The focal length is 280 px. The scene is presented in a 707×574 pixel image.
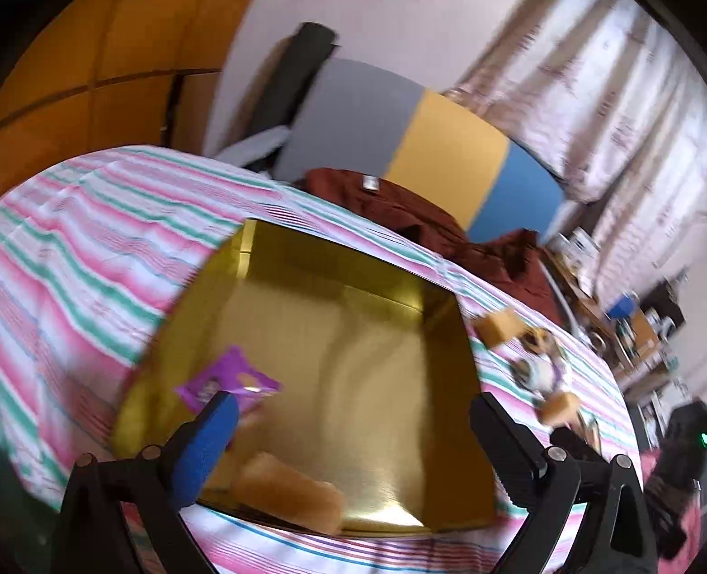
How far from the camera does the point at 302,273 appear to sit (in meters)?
0.333

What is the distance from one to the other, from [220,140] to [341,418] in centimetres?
141.0

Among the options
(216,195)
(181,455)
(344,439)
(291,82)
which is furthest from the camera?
(291,82)

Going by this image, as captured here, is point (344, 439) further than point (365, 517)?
Yes

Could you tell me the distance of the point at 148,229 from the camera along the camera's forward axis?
279 mm

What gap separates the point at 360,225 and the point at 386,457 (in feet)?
1.223

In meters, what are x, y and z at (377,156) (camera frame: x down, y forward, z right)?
(-0.463, 0.897, 0.084)

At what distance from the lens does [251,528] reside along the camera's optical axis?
4.89 inches

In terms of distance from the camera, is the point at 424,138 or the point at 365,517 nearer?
the point at 365,517

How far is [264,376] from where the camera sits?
0.185 m

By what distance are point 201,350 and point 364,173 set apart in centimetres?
86.8

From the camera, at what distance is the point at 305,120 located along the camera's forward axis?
846 mm

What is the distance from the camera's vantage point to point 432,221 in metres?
0.944

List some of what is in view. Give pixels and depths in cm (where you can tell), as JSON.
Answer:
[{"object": "gold tray", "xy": [355, 285], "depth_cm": 34.6}, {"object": "tan bread roll", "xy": [287, 500], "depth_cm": 12.0}, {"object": "cluttered shelf", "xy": [635, 321]}, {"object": "purple snack packet", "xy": [228, 382], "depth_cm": 16.9}, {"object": "dark red cloth", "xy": [400, 208], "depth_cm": 85.7}]

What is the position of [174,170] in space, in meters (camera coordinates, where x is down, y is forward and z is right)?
(-0.223, 0.399, -0.326)

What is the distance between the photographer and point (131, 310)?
20.2 centimetres

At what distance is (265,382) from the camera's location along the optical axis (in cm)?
18.0

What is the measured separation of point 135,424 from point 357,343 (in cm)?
22.4
